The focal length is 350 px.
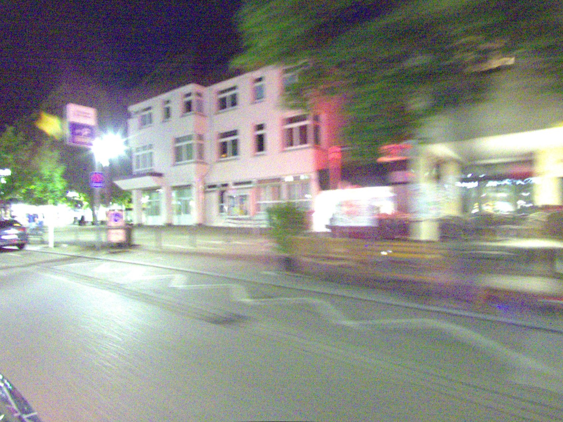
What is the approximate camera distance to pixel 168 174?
29.6 m

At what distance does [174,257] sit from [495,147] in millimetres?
11126

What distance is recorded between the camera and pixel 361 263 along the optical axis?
709 cm

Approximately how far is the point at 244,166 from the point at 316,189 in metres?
6.35

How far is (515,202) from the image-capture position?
1422 cm

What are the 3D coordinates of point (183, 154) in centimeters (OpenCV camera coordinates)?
(-811, -457, 2887)

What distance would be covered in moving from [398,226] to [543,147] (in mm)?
5465

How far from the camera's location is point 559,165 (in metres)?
11.8

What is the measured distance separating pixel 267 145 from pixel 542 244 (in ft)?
59.3

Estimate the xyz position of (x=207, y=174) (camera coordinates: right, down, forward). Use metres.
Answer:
(-6.04, -2.85, 28.59)

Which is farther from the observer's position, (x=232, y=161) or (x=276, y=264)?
(x=232, y=161)

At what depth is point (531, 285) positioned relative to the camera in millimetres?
6564

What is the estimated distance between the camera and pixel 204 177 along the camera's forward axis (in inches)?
1121

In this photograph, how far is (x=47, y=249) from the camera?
55.7 ft

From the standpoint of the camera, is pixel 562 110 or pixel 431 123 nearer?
pixel 431 123

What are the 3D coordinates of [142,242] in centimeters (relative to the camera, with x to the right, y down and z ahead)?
(-749, 164, 1889)

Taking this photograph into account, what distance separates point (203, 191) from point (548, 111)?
2381 cm

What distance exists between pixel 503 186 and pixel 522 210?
116 cm

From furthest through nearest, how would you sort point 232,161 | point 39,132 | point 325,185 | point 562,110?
point 39,132, point 232,161, point 325,185, point 562,110

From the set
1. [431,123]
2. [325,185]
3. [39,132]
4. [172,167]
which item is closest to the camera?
[431,123]

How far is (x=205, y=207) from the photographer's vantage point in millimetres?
28769

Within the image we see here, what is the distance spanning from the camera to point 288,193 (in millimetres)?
24513

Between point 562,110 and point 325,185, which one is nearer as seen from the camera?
point 562,110
